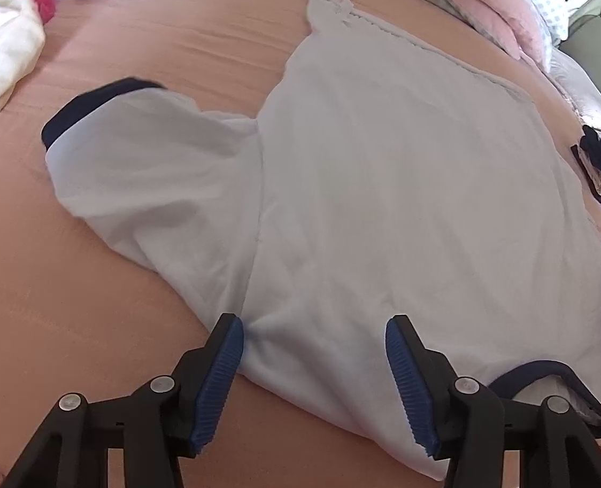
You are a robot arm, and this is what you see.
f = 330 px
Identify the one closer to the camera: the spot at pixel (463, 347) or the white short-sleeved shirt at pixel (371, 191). the spot at pixel (463, 347)
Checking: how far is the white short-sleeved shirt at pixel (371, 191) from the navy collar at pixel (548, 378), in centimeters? 16.4 cm
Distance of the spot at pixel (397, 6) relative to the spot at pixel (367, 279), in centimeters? 53.8 cm
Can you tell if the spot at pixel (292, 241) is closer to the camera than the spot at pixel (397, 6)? yes
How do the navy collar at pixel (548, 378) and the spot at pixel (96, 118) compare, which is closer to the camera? the spot at pixel (96, 118)
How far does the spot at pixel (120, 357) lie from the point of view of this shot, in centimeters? 10.4 cm
